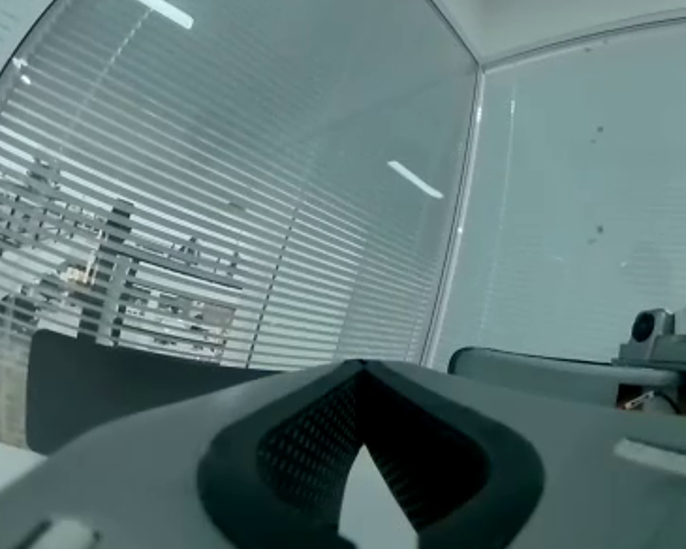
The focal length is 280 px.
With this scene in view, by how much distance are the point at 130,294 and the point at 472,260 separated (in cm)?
101.3

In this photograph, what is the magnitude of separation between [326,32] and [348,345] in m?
0.859

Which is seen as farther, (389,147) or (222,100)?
(389,147)

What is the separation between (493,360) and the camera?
107 millimetres

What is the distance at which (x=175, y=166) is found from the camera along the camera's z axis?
1.519 feet

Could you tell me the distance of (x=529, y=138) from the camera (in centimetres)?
87.1

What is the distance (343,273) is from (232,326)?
304 millimetres

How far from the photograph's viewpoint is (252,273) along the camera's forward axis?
1.955ft

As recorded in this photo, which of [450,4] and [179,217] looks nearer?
[179,217]

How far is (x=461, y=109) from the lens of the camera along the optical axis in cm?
100.5

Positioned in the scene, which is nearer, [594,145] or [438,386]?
[438,386]

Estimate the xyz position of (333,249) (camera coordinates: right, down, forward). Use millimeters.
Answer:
(-24, -64, 715)

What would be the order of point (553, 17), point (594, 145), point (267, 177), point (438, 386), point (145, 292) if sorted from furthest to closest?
point (553, 17) > point (594, 145) > point (267, 177) > point (145, 292) > point (438, 386)

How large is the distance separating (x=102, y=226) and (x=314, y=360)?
55.0cm

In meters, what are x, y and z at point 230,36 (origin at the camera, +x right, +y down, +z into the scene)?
(-0.253, -0.493, 0.453)

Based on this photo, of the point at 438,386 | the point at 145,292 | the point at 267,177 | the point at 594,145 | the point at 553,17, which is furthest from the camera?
the point at 553,17

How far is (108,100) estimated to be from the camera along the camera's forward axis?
359 mm

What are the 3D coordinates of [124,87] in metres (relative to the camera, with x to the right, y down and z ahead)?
(-0.401, -0.313, 0.370)

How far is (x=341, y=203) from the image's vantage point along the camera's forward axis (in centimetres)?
70.8

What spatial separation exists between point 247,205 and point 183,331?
0.282 m

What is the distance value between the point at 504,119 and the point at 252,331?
120.7cm

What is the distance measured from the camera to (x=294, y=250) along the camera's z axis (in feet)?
2.132

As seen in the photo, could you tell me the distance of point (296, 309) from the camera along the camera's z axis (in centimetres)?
67.6
